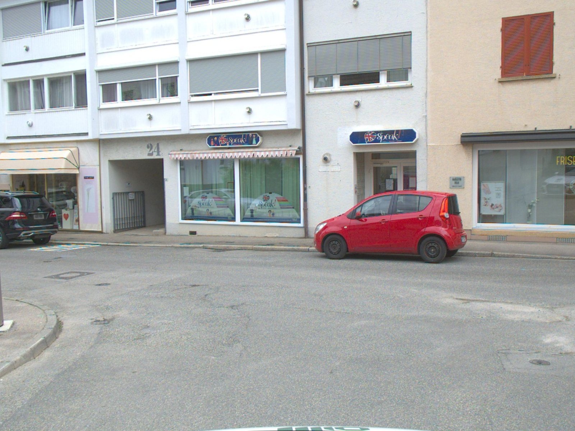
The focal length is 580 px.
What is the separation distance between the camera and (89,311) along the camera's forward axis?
917 centimetres

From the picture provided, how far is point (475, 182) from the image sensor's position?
16.0m

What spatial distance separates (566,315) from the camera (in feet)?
25.3

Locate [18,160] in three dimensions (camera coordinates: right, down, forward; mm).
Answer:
(-10402, -2017, 22557)

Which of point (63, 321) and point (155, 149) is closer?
point (63, 321)

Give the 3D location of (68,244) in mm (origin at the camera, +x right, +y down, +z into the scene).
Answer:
(-7564, 949, 20153)

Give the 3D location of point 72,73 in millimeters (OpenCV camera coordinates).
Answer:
(-8056, -5077, 21792)

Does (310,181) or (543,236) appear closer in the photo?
(543,236)

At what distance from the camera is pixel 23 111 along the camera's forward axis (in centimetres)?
2333

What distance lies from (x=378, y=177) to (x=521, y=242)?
233 inches

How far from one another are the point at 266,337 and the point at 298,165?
1182 centimetres

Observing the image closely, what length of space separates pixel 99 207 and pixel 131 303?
518 inches

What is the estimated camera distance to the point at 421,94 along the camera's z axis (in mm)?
16409

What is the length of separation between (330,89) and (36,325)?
1209 centimetres

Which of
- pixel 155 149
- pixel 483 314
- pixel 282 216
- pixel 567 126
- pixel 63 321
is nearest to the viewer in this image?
pixel 483 314

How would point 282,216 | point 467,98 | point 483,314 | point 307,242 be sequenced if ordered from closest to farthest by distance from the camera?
point 483,314 → point 467,98 → point 307,242 → point 282,216

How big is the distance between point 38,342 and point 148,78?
14.6m

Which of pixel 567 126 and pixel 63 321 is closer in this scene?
pixel 63 321

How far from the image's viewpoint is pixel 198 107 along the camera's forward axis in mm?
19250

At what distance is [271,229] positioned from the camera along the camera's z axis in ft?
61.8

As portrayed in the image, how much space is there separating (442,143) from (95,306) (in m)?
10.6

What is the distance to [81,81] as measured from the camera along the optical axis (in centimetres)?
2183

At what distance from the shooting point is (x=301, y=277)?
11.4 m
